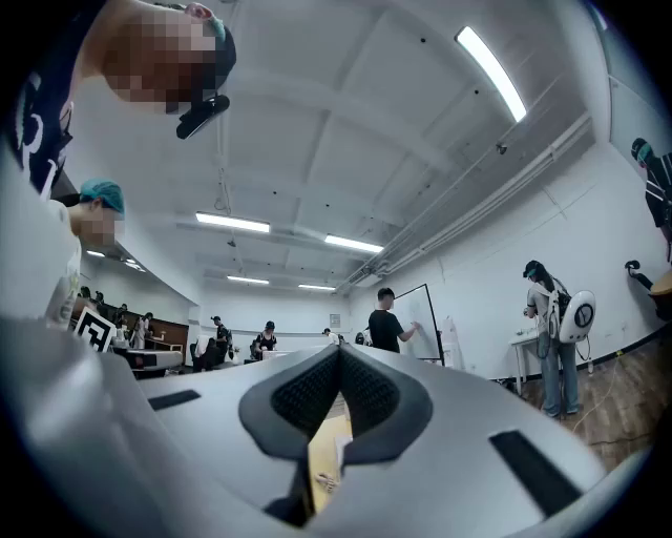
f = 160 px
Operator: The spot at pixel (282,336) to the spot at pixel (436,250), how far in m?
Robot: My estimate is 5.57 m.
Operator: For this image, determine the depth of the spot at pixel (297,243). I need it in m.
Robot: Maybe 3.99 m.
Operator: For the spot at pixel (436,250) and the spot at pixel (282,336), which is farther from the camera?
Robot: The farther one is the spot at pixel (282,336).
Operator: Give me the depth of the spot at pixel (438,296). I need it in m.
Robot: Approximately 3.24 m.
